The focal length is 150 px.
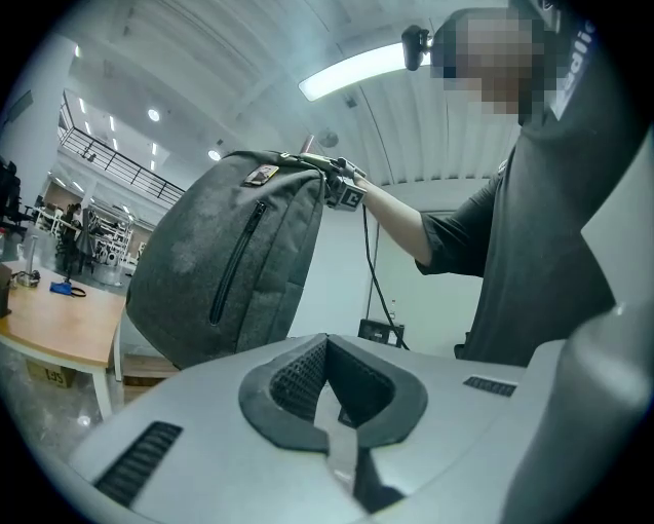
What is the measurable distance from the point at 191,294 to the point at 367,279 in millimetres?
2003

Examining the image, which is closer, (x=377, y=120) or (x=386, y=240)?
(x=377, y=120)

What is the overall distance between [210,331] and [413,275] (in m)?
2.109

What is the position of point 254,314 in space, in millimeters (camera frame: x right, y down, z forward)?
(-90, 65, 176)

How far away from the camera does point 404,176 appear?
1909mm

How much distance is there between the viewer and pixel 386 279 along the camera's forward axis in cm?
200.5

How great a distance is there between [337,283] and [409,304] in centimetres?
101.2

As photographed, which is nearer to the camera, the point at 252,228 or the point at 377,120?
the point at 252,228

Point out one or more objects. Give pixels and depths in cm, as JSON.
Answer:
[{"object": "backpack", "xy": [224, 267], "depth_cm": 16.9}]

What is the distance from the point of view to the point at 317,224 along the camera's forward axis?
0.266 m

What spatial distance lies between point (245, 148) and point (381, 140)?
1830 mm

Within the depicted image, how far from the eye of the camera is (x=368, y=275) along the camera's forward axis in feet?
6.636

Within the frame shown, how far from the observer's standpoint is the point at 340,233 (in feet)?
7.941

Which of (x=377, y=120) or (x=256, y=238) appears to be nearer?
(x=256, y=238)

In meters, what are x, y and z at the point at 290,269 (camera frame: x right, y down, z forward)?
(-0.053, 0.011, 0.220)

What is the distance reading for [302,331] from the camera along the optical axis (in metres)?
2.298

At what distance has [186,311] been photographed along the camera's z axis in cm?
13.6

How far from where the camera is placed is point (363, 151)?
170.3cm
